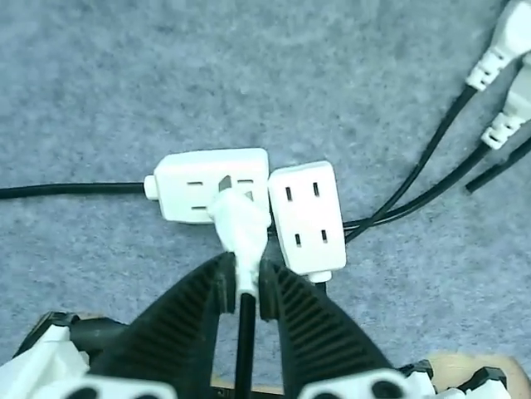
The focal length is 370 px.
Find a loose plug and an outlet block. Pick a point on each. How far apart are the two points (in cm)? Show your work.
Loose plug: at (499, 50), depth ≈ 15.6 cm
Outlet block: at (196, 187), depth ≈ 16.2 cm
Offset across the image ≈ 13.9 cm
Depth offset = 16.2 − 15.6 = 0.6 cm
Total distance = √(offset across the image² + depth offset²) = √(13.9² + 0.6²) = 13.9 cm
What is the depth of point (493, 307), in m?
0.226
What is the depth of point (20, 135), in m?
0.169
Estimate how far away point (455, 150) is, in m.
0.180
